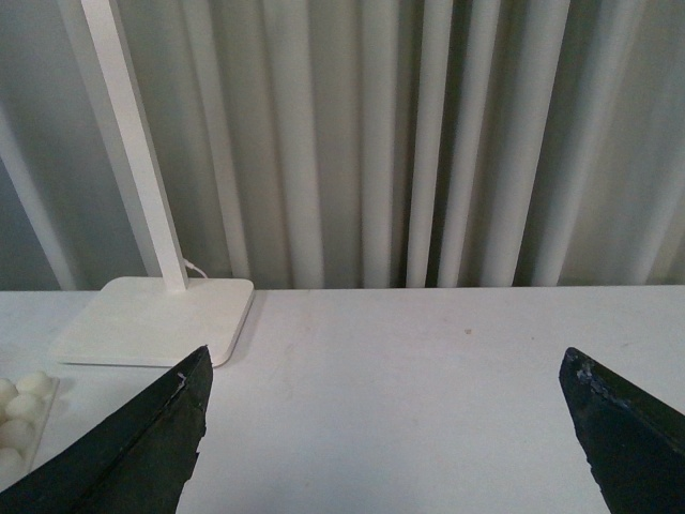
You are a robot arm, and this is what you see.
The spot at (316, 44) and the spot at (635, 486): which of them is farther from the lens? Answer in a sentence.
The spot at (316, 44), it's more distant.
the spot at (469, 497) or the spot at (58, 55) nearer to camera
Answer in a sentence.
The spot at (469, 497) is closer.
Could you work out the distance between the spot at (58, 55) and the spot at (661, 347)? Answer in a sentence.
I get 79.5 cm.
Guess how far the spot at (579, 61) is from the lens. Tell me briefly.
Roughly 48.0 cm from the viewpoint.
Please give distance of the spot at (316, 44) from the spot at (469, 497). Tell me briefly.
Approximately 48.5 cm.
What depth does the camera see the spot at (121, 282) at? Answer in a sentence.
It's 59.6 cm away.
